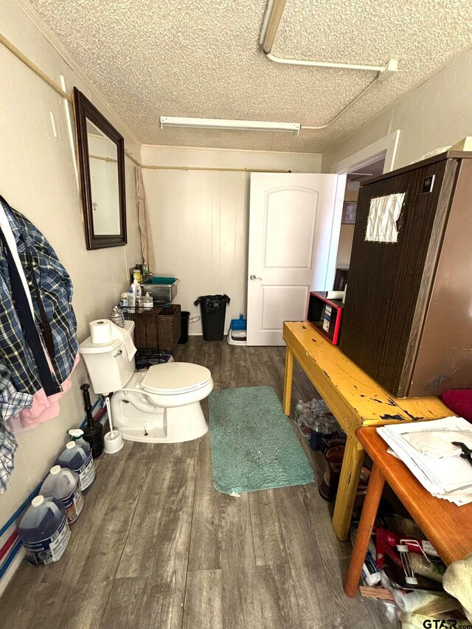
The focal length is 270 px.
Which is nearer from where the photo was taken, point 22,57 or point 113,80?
point 22,57

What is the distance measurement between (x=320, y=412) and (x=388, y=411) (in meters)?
1.02

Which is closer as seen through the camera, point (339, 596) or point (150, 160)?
point (339, 596)

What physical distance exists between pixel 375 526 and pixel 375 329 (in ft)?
2.86

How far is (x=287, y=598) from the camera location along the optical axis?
1.04 meters

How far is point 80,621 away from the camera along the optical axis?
962 millimetres

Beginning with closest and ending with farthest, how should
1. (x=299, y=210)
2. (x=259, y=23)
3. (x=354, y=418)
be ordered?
(x=354, y=418)
(x=259, y=23)
(x=299, y=210)

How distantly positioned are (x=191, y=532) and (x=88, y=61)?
8.55ft

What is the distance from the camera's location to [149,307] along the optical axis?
236 cm

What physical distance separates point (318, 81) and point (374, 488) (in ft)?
7.25

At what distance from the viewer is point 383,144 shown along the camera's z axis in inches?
79.4

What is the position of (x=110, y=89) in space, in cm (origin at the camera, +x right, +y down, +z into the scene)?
(-87, -156, 186)

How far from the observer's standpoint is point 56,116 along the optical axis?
1431mm

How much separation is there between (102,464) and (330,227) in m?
3.00

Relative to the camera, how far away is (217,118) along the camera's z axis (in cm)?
230

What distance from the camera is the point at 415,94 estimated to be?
5.57 ft

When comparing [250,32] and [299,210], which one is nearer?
[250,32]

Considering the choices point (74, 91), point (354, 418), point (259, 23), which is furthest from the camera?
point (74, 91)

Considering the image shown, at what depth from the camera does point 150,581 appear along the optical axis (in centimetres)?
108

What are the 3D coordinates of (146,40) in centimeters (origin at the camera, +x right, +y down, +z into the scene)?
(-46, -140, 136)

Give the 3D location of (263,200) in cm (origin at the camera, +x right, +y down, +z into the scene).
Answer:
(30, -125, 291)

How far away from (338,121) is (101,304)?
248 cm

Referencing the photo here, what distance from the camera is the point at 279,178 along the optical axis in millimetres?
2861
